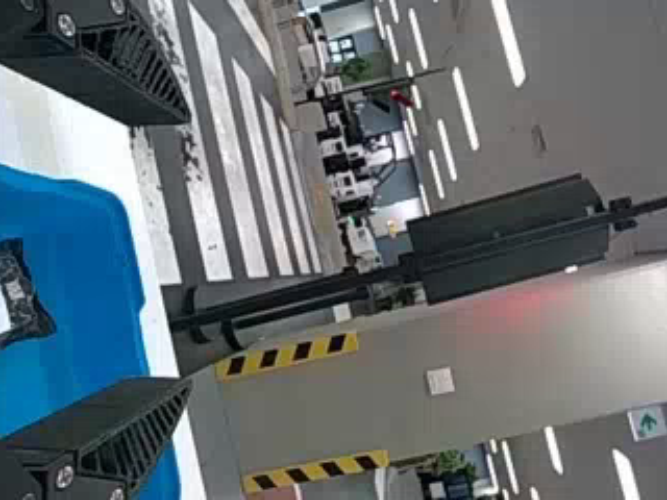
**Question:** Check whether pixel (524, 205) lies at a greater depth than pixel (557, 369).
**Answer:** no

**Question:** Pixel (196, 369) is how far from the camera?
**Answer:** ~2.34 metres

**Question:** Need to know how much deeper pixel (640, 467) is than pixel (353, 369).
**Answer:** ~1.19 metres

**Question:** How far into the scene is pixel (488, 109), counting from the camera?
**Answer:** ~5.76 metres

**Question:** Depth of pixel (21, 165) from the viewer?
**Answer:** ~0.46 metres

